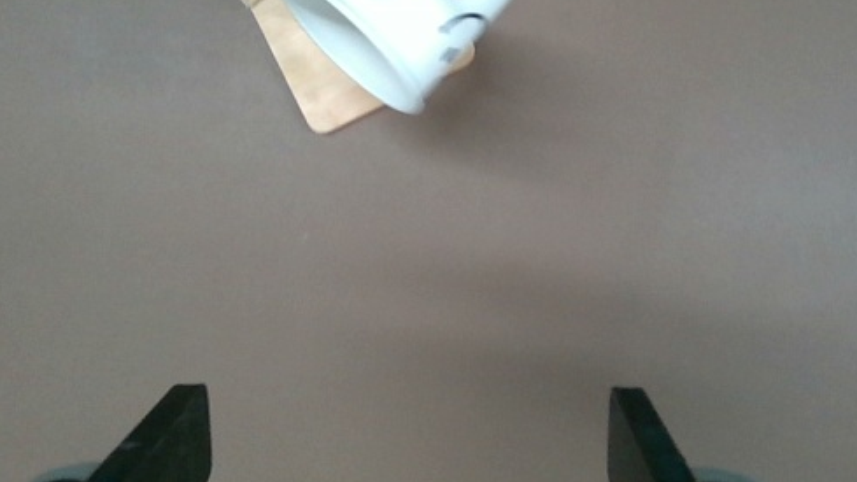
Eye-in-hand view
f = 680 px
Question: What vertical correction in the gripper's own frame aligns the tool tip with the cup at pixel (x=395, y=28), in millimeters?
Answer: up: 111 millimeters

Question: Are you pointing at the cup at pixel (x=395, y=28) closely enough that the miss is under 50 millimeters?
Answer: no

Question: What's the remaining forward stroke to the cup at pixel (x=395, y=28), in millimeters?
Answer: 152 millimeters

